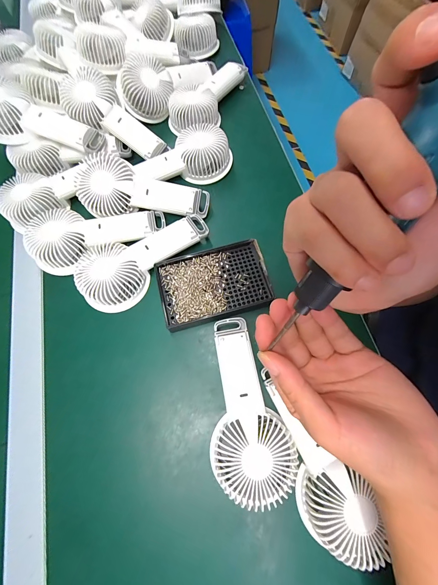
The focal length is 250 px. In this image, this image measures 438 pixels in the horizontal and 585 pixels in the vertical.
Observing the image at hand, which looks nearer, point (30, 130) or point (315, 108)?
point (30, 130)

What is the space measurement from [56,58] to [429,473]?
70.8cm

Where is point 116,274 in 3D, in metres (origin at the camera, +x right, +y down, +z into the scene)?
(-0.126, -0.022, 0.303)

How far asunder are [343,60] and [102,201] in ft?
6.312

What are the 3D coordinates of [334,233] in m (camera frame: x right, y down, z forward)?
(0.053, -0.027, 0.113)

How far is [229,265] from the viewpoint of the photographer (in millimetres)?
326

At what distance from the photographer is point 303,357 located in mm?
196

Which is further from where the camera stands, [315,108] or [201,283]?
[315,108]

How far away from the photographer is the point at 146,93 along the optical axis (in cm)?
39.0

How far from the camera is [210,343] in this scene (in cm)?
30.5

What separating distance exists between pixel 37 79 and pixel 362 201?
20.25 inches

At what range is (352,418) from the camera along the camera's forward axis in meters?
0.156

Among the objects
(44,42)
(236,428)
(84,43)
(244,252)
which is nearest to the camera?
(236,428)

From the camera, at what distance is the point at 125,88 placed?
1.258 ft

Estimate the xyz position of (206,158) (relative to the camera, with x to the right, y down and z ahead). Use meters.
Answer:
(-0.018, -0.195, 0.359)

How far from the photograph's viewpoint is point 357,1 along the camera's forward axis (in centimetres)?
120.6

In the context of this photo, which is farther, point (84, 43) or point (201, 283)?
point (84, 43)

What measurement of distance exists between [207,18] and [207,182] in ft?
1.168

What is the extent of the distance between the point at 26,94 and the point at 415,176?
498 mm

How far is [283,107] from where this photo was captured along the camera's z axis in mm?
1509

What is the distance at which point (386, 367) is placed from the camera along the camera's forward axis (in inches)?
7.21

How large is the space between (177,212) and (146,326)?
0.166m

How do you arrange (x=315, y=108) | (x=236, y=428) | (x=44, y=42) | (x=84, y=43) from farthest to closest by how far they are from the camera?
1. (x=315, y=108)
2. (x=44, y=42)
3. (x=84, y=43)
4. (x=236, y=428)
